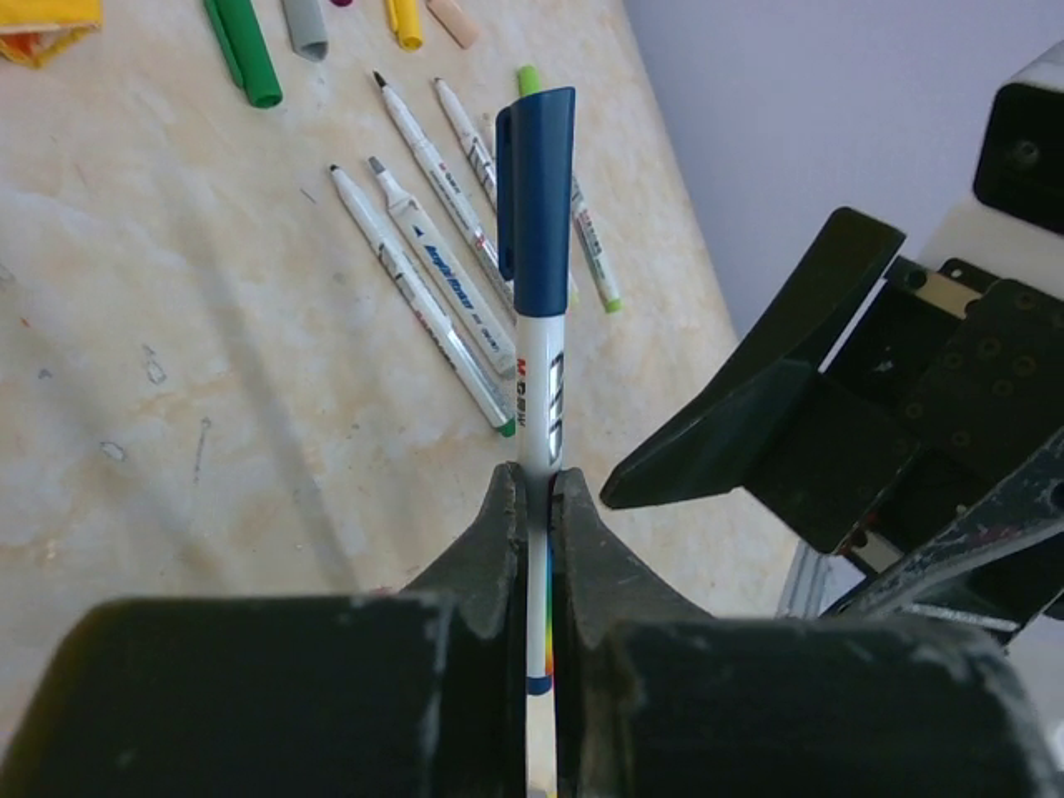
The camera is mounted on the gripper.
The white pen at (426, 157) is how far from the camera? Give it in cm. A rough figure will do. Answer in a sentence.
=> The white pen at (426, 157) sits about 29 cm away.
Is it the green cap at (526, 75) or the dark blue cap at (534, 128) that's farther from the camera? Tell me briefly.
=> Probably the green cap.
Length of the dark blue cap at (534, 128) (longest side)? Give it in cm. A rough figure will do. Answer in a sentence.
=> I'd guess 4 cm.
